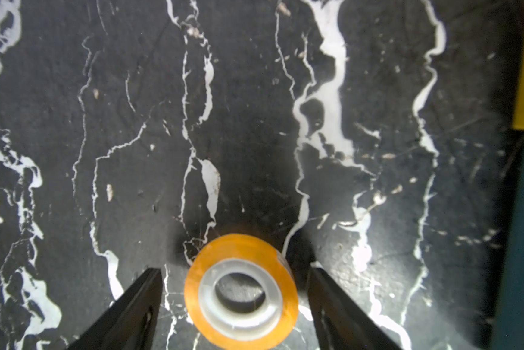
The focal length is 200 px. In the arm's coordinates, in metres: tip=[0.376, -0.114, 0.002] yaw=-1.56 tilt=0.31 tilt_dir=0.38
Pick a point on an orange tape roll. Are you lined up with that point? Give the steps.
Orange tape roll: at (269, 271)
Going straight down, the gripper lands at: (235, 279)
Offset right in the picture ≈ 0.014 m
Offset up in the picture ≈ 0.016 m
Picture right, in the arm's axes = (cos(yaw), sin(yaw)) = (cos(-1.56), sin(-1.56)) = (0.011, -1.000)
Picture up, in the arm's axes = (-sin(yaw), cos(yaw)) = (1.000, 0.011)
Move = offset right × picture right + offset up × picture up = 0.014 × (0.011, -1.000) + 0.016 × (1.000, 0.011) = (0.016, -0.014) m
New position = tip + move = (0.376, -0.114) + (0.016, -0.014) = (0.392, -0.128) m
Length of the move = √(0.016² + (-0.014)²) = 0.021 m
Lined up (within 0.02 m)? 0.021 ≥ 0.02, so no
